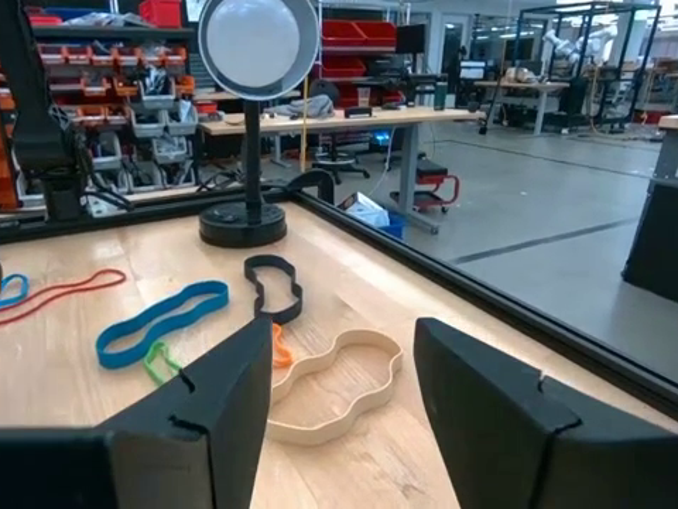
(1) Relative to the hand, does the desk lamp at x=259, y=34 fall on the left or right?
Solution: Left, that's it.
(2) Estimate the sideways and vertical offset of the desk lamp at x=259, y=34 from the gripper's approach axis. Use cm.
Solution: The gripper should go 5.0 cm to the left and 10.3 cm up.
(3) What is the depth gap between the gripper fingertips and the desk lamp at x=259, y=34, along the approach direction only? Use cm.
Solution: The desk lamp at x=259, y=34: 41.6 cm.
